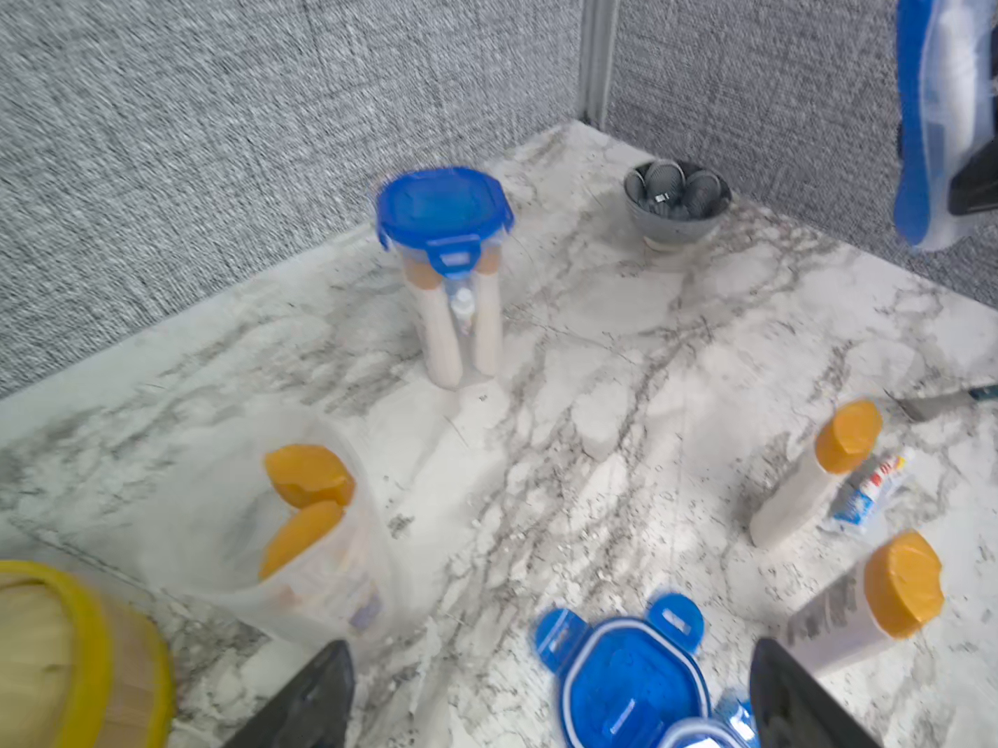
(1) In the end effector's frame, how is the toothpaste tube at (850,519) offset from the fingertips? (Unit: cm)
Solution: 21.5 cm to the right, 13.2 cm down, 19.2 cm forward
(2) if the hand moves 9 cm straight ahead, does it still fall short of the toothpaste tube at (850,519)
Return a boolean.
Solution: true
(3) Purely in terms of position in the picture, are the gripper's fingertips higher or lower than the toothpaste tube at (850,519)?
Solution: lower
